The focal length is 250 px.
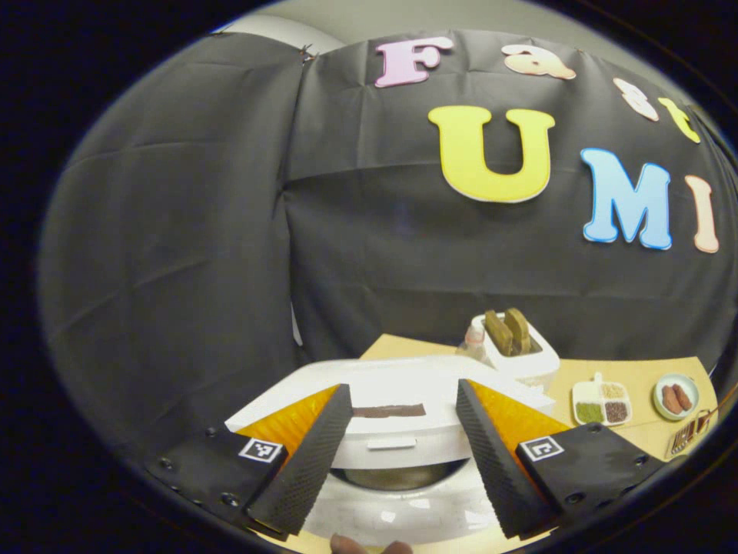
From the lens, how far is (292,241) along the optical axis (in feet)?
2.915

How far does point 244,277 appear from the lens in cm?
72.6

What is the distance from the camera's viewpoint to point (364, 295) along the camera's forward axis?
0.818 meters

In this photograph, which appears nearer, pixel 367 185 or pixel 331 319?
pixel 367 185

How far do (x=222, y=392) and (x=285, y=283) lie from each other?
502 millimetres

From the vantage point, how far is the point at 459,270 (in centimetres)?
66.1

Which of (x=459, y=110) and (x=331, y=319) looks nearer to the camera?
(x=459, y=110)

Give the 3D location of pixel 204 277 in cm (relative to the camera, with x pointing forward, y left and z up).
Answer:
(60.2, 48.6, 0.1)

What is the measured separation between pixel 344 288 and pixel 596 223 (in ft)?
2.751

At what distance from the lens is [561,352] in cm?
56.3

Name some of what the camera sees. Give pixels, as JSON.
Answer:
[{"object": "white rice cooker", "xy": [395, 430]}]

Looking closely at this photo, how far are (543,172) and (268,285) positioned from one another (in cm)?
94.2

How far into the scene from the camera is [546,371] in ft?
1.029

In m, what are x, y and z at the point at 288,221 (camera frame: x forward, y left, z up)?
(0.873, 0.308, 0.233)

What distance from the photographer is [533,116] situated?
0.423m

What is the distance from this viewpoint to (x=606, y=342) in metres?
0.473

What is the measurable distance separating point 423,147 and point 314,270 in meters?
0.597

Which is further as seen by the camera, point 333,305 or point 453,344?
point 333,305
